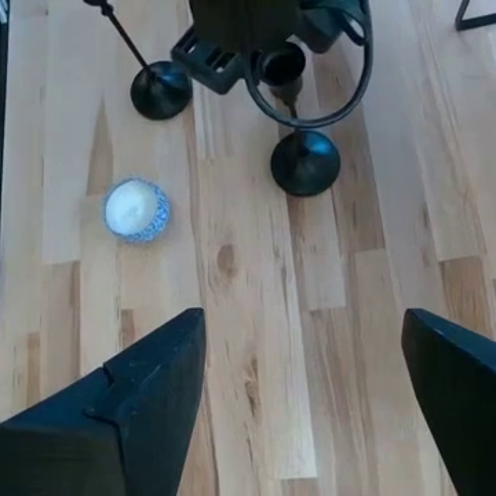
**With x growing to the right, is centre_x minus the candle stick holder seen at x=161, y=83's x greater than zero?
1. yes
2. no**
1

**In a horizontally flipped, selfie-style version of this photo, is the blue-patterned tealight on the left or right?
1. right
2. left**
1

